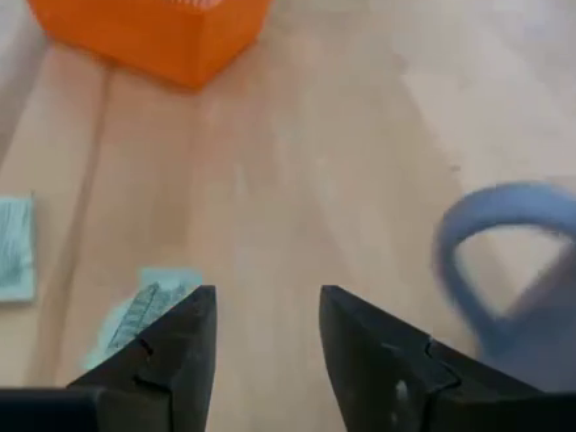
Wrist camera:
**In your own frame, how far and which ways do you need to move to touch the mug at column 566, row 344?
(A) 8 centimeters right, 1 centimeter down and 1 centimeter back (B) 8 centimeters left, 1 centimeter down and 1 centimeter back**
(A)

**Project the fingertip-to-orange bin at column 175, row 32 vector onto the approach axis: how long is it?
(A) 15 centimeters (B) 8 centimeters**
(A)

**the move, not forward, that aims the claw at the orange bin at column 175, row 32?
(A) 4 centimeters left and 8 centimeters down (B) 4 centimeters right and 8 centimeters up (C) 4 centimeters left and 8 centimeters up (D) 4 centimeters right and 8 centimeters down**
(C)

